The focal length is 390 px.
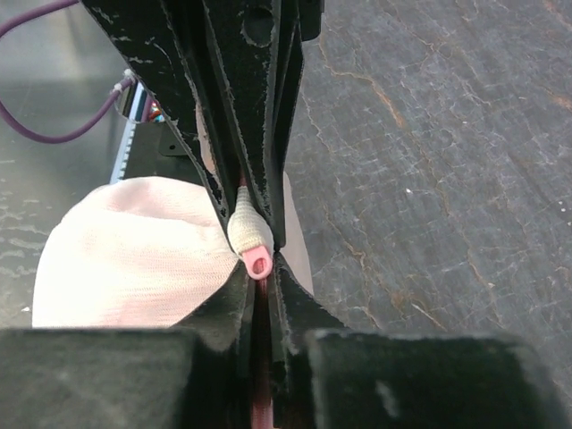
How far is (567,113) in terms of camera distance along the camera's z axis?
1.325 feet

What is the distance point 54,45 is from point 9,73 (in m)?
0.069

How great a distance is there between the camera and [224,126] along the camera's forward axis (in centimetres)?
11.4

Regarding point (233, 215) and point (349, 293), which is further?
point (349, 293)

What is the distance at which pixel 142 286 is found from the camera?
166 mm

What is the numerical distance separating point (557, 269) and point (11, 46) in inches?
26.77

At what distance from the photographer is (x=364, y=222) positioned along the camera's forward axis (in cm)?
35.3

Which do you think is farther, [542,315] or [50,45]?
[50,45]

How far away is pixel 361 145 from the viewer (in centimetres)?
39.6

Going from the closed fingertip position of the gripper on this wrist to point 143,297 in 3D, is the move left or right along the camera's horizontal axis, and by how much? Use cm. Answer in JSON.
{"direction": "left", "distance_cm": 5.3}

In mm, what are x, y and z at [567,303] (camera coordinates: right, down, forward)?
(219, 70, 310)

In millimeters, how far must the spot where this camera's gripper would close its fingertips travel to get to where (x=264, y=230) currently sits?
22

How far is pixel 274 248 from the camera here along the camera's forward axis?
0.455 feet

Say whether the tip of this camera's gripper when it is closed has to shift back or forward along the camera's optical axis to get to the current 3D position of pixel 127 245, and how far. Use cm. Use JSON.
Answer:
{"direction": "forward", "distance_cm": 2.4}

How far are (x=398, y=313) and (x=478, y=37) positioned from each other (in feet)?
1.168

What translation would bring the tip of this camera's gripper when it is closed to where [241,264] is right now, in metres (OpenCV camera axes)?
(-0.006, -0.001, -0.023)

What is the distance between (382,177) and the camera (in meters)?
0.376

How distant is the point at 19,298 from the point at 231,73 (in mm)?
336

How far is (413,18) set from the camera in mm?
491

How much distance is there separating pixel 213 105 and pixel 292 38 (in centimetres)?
4.7

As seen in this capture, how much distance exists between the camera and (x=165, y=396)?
30mm

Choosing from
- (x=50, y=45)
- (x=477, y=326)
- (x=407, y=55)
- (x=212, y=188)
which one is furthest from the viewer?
(x=50, y=45)

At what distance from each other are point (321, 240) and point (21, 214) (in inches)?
11.69

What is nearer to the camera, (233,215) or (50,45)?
(233,215)

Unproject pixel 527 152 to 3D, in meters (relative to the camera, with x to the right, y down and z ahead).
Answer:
(0.233, -0.060, 0.382)

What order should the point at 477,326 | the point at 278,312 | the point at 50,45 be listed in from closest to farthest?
the point at 278,312 < the point at 477,326 < the point at 50,45

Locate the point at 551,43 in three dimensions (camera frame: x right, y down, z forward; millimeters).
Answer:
(305, -197, 456)
